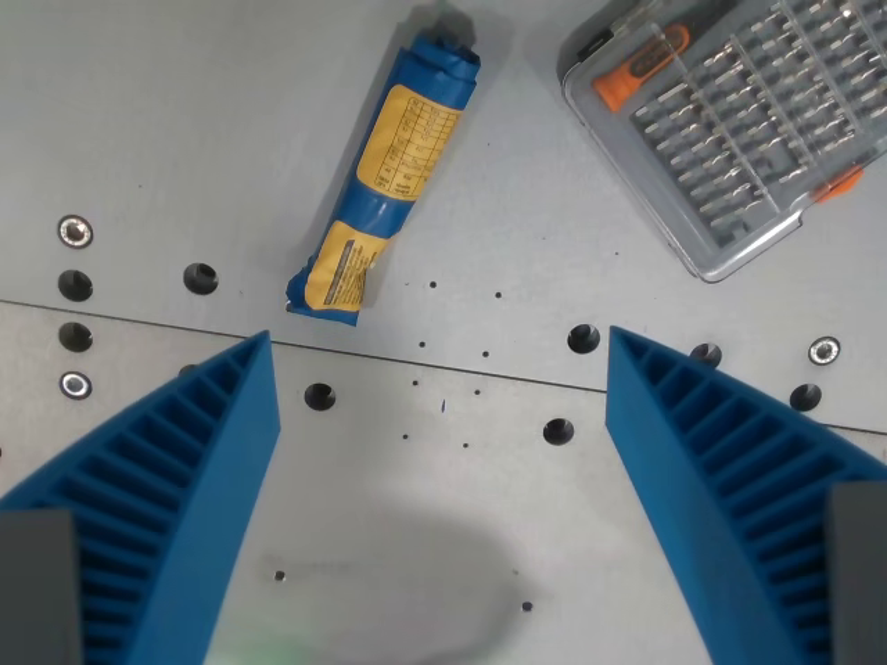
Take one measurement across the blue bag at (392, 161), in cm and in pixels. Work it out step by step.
Physical span ≈ 15.0 cm
Edge pixels: (318, 318), (451, 40)
Span in the image = sqrt((451 - 318)^2 + (318 - 40)^2) = 308 px
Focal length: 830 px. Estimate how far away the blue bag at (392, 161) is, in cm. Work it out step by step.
Distance = focal length * physical span / span in the image = 830 * 15.0 / 308 = 40.4 cm
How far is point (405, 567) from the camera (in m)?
0.539
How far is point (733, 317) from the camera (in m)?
0.466
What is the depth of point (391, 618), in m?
0.557
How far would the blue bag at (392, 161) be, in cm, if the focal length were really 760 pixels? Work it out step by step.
Distance = focal length * physical span / span in the image = 760 * 15.0 / 308 = 37.0 cm
